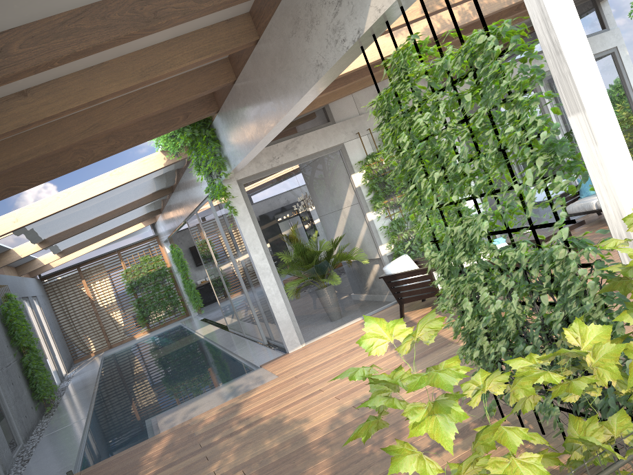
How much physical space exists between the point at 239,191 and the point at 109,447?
3875 millimetres

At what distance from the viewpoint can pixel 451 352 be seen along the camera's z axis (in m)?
6.10

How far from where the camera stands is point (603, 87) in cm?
247

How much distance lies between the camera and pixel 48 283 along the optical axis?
20.5m

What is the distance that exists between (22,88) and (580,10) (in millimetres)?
10172

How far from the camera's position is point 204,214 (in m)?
11.3

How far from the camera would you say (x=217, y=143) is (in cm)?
799

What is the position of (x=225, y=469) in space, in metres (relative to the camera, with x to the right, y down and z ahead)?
(-0.79, 2.01, 5.32)

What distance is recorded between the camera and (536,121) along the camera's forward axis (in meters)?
2.83

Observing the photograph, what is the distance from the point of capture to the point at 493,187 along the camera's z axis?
322 centimetres

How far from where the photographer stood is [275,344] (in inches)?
399

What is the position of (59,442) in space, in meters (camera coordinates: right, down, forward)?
(-3.80, 3.04, 9.08)

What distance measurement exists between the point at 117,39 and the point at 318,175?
562cm

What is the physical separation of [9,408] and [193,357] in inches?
143

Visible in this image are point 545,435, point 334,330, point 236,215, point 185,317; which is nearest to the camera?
point 545,435

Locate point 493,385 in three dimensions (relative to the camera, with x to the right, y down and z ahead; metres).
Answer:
(0.51, 0.42, 1.75)

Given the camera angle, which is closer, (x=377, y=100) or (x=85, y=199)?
(x=377, y=100)

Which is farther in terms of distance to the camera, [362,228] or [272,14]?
[362,228]

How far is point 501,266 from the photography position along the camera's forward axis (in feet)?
11.4

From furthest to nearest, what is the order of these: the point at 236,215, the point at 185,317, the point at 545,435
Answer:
the point at 185,317 → the point at 236,215 → the point at 545,435

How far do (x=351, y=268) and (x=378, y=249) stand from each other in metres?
0.54

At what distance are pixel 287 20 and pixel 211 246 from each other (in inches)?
304

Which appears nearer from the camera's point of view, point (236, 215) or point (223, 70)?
point (223, 70)
